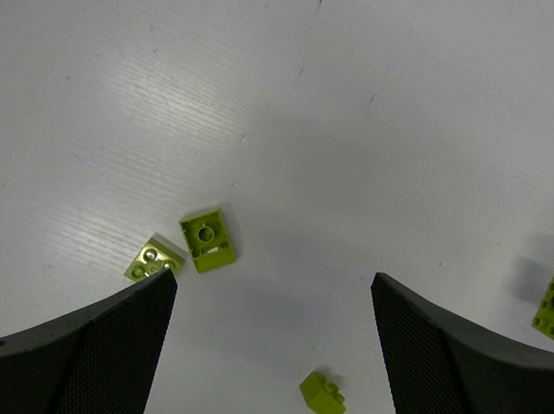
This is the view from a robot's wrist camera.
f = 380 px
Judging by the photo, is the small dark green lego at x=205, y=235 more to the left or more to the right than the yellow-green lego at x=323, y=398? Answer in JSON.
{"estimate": "left"}
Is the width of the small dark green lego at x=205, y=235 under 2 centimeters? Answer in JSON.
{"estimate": false}
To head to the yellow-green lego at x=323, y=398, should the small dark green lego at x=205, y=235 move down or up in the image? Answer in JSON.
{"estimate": "down"}
